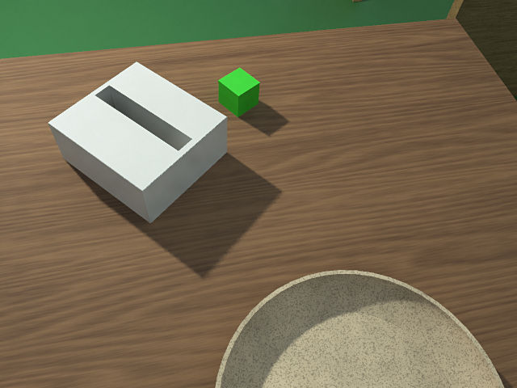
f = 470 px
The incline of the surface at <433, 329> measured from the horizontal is 31 degrees.
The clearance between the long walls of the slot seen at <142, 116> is 2.4 cm.
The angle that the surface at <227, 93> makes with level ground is 89 degrees.
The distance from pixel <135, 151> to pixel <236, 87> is 17.8 cm.
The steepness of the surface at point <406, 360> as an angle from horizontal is 0 degrees.
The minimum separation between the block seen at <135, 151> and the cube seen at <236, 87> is 5.8 cm.
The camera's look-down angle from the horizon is 55 degrees.
